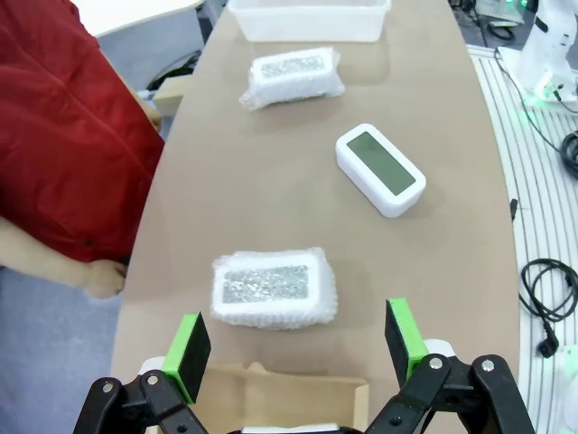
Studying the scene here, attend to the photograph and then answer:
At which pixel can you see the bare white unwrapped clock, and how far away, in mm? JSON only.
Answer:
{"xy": [379, 168], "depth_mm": 441}

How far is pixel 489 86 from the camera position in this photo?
698 mm

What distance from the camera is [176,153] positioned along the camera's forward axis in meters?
0.56

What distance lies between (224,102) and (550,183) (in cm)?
73.1

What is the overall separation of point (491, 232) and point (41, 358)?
2124 mm

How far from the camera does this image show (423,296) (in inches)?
16.19

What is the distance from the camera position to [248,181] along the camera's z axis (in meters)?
0.51

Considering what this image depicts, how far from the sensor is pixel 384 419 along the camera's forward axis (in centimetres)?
7.6

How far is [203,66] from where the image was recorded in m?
0.64

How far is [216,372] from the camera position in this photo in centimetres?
41.1

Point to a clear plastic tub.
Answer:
(309, 17)

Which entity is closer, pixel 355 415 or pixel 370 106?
pixel 355 415

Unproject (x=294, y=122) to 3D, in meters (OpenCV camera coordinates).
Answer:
(0.006, -0.172, 0.547)

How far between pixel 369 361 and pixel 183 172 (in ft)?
1.37

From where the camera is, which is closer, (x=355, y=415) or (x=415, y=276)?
(x=355, y=415)

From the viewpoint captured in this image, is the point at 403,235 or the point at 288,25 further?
the point at 288,25

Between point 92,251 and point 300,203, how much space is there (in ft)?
1.46

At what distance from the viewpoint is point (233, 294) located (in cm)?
38.8

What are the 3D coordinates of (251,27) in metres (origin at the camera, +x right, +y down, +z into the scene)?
(-0.083, -0.405, 0.597)
